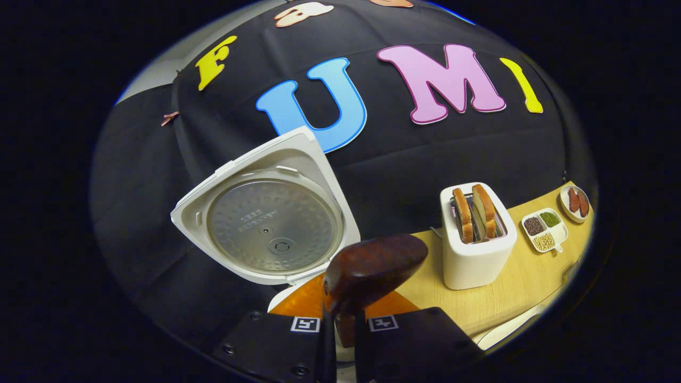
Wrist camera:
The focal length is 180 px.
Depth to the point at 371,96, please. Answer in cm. Its depth is about 39.4 centimeters.
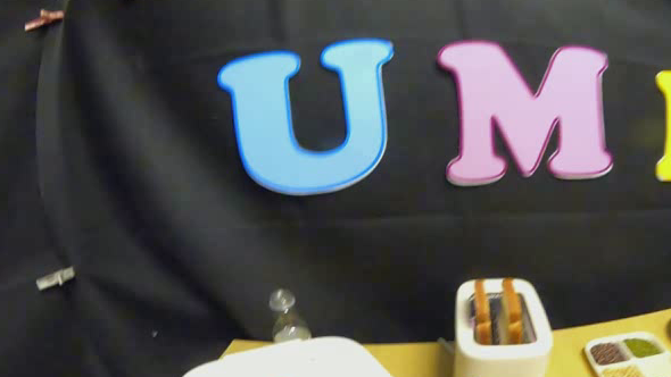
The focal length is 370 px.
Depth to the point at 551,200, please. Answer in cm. Its depth is about 59.1 centimeters.
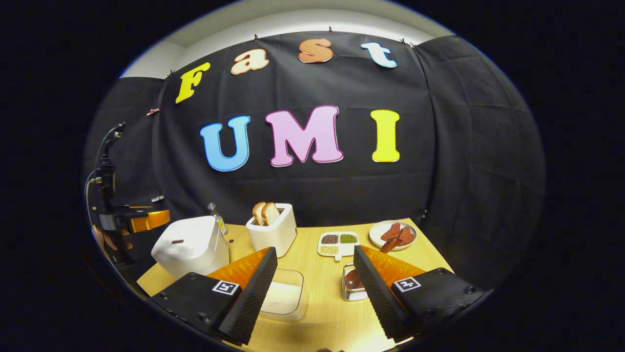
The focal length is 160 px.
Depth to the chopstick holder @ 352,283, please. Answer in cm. Its depth is about 30.1 centimeters.
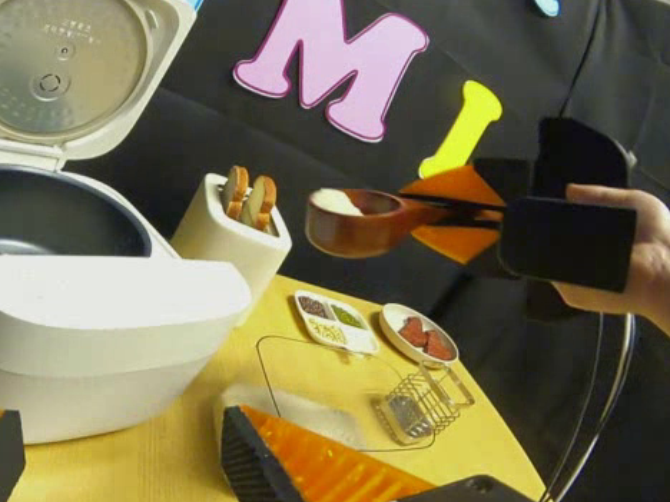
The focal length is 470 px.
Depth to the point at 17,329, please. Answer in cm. Its depth is about 19.0 centimeters.
